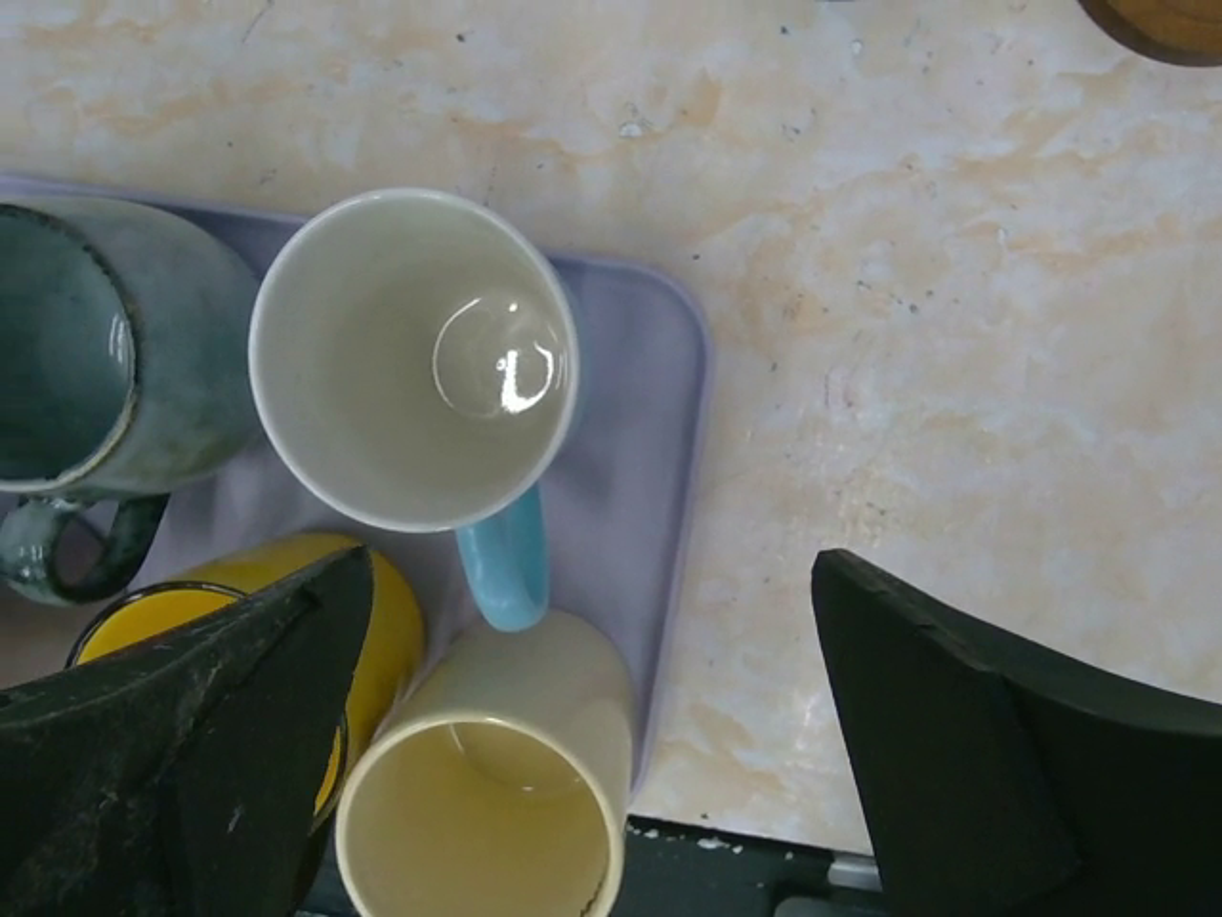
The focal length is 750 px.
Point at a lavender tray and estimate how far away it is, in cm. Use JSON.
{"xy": [621, 482], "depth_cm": 28.4}
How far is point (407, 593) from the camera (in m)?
0.285
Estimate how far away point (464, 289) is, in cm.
26.6
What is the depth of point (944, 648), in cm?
9.5
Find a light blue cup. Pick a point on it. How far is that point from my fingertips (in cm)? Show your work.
Where the fingertips would meet: pixel (592, 566), depth: about 14.9 cm
Light blue cup: pixel (417, 348), depth: about 26.1 cm
Forward = object depth - fingertip depth = 26.1 - 14.9 = 11.2 cm
Right of the fingertips: about -6.4 cm
Down from the fingertips: about -6.1 cm
Straight-line distance = sqrt(forward^2 + right^2 + down^2) = sqrt(11.2^2 + (-6.4)^2 + (-6.1)^2) = 14.3 cm
